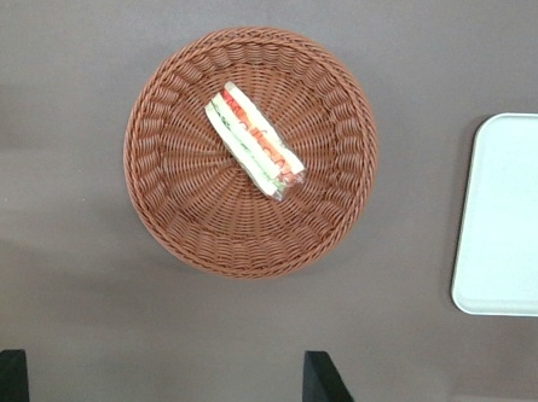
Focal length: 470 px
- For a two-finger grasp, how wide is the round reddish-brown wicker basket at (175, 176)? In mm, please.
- around 291 millimetres
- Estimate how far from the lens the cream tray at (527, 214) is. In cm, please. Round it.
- around 60 centimetres
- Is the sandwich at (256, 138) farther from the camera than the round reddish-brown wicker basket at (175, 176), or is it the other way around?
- the round reddish-brown wicker basket
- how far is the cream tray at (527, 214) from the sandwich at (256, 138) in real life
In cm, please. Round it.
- around 38 centimetres
